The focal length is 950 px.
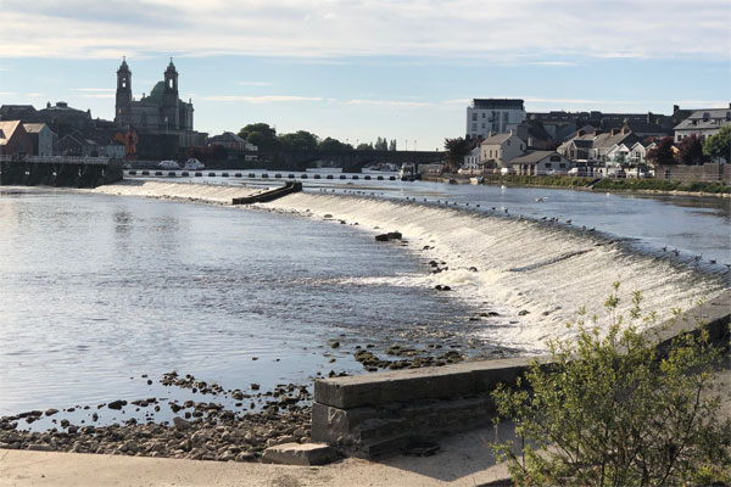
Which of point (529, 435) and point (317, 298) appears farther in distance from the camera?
point (317, 298)

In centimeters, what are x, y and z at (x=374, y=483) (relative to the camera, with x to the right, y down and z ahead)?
(11, 294, 1156)

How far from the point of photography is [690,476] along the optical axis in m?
9.02

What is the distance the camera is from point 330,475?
39.0 ft

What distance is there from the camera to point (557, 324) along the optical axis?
84.2ft

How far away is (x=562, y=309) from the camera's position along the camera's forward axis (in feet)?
89.8

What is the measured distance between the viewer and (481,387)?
45.1ft

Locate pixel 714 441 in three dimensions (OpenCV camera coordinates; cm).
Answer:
(336, 191, 910)

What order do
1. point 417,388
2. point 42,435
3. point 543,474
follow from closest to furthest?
point 543,474 → point 417,388 → point 42,435

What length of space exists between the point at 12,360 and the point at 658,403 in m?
17.0

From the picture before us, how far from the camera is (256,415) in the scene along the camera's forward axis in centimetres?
1692

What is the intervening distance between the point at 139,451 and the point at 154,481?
2.93 meters

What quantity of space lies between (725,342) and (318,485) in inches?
354

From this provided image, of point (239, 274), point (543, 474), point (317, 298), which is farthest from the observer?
point (239, 274)

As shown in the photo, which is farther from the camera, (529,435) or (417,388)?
(417,388)

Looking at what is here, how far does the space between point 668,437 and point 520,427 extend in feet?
5.10

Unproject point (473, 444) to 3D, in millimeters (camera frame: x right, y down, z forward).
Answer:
(1454, 2719, 12742)

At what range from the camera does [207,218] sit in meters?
75.4

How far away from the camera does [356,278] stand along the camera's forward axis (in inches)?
1468

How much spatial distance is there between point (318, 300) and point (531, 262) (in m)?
9.86

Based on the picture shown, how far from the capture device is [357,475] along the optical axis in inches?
468

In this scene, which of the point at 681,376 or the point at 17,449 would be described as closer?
the point at 681,376

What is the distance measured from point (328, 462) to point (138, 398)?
7483 millimetres
